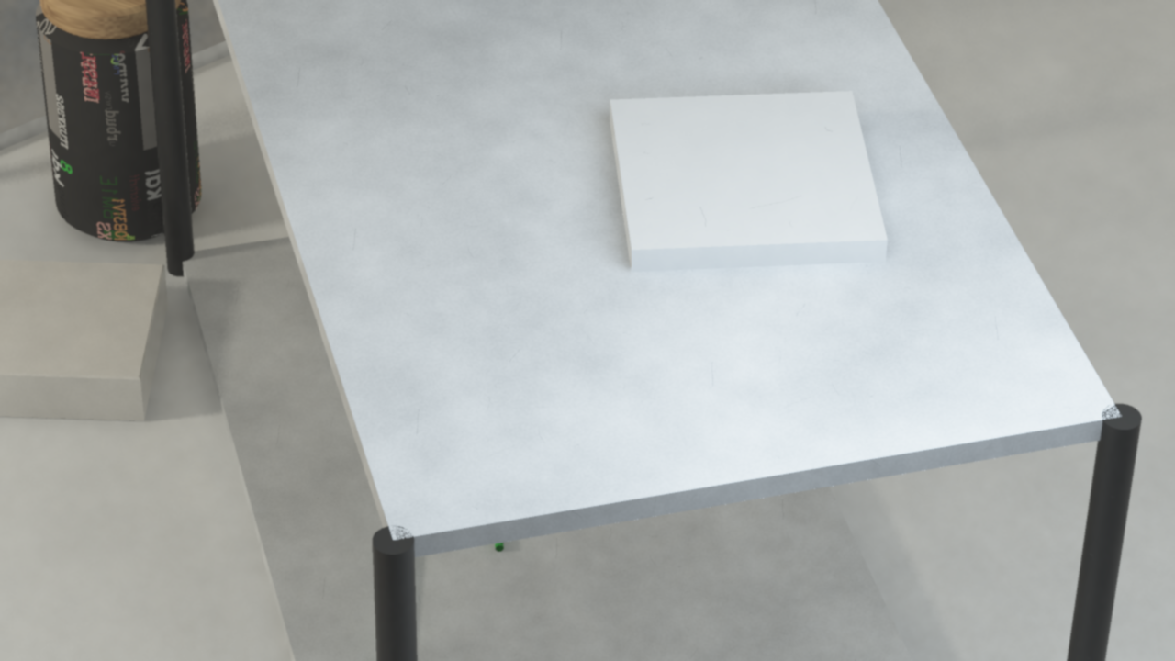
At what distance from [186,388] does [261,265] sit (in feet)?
0.269

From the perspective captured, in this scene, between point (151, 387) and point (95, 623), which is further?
point (151, 387)

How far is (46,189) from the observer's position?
1634 mm

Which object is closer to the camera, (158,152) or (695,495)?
(695,495)

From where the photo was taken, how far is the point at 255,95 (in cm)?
124.3

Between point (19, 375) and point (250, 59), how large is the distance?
28.6 cm

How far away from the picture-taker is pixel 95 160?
1.567 m

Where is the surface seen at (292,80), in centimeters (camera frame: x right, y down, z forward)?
(-10.7, -9.0, 125.0)

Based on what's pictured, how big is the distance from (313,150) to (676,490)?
216 mm

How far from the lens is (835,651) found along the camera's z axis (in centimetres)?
138.9

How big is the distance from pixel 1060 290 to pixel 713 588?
26.6 cm

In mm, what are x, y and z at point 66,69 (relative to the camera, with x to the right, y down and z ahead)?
(-232, -116, 1541)

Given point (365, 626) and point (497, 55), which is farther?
point (365, 626)

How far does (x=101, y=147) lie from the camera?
1562 millimetres

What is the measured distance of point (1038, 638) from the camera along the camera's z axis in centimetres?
140.8

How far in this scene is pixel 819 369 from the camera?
112.8 cm

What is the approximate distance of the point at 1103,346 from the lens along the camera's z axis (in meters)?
1.553

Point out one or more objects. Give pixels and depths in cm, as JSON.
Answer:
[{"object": "tile", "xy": [745, 182], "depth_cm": 119.0}]
